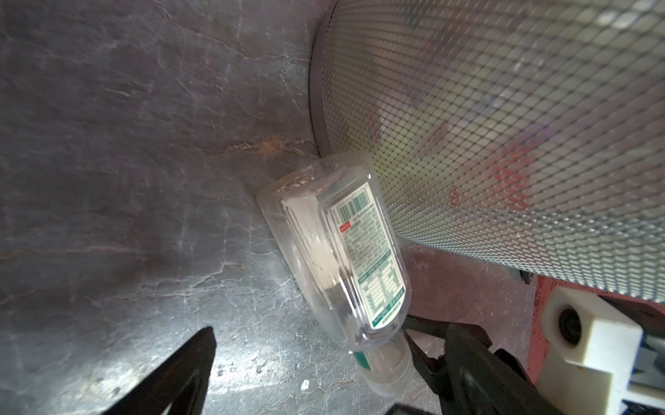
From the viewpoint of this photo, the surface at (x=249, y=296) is 15 centimetres away.
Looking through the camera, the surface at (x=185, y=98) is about 12 centimetres away.
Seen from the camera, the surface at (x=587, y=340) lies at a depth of 12 centimetres.
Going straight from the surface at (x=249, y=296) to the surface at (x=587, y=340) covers 19 centimetres.
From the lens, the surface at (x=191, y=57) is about 12 centimetres away.
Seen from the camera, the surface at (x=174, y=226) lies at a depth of 12 centimetres.
